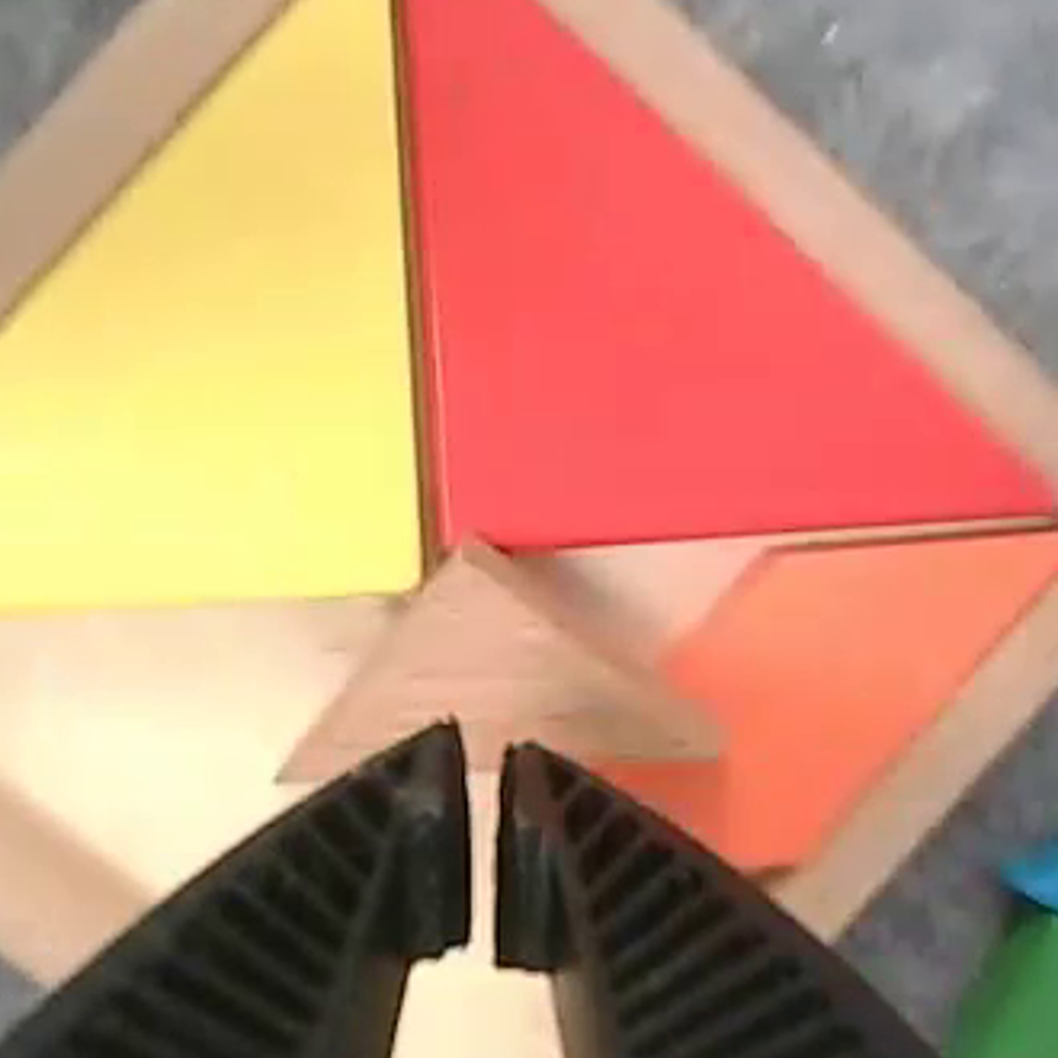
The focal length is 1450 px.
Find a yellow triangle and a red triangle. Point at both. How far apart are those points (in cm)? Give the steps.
Yellow triangle: pixel (184, 431), depth ≈ 15.1 cm
Red triangle: pixel (652, 370), depth ≈ 15.4 cm
Difference in the image plane ≈ 4.9 cm
Depth difference = 15.4 - 15.1 = 0.3 cm
Straight-line distance = sqrt(difference in the image plane^2 + depth difference^2) = sqrt(4.9^2 + 0.3^2) = 4.9 cm
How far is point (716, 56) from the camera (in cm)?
15.3
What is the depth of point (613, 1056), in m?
0.091
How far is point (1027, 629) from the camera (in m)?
0.163
